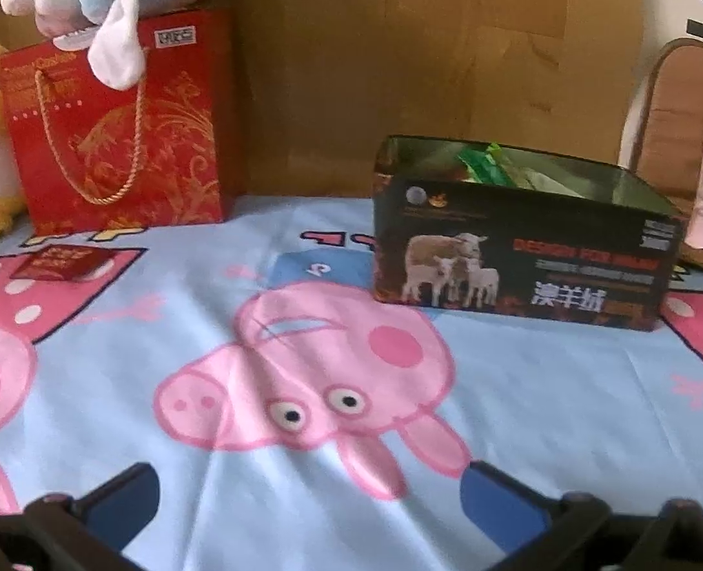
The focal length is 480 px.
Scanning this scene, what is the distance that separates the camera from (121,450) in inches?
7.62

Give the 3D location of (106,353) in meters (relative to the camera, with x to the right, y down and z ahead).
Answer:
(-0.143, 0.037, 0.253)

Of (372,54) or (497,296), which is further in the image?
(372,54)

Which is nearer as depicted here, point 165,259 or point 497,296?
point 497,296

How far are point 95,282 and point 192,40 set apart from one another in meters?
0.204

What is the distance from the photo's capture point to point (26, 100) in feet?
1.105

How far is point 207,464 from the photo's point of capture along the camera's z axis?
0.191 metres

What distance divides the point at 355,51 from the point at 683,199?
40.2 cm

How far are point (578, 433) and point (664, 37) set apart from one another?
458 mm

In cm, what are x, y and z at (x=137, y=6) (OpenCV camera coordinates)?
(-14.9, -21.2, 28.5)

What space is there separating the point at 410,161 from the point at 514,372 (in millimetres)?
197

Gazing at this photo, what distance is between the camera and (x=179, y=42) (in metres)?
0.331

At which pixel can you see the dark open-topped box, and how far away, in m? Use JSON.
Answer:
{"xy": [525, 263], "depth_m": 0.275}

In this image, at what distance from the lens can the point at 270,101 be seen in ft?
1.523

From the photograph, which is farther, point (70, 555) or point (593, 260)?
point (593, 260)

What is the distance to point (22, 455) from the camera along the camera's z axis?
0.185 metres

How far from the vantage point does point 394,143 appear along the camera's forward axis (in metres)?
0.366

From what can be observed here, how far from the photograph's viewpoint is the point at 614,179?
347mm
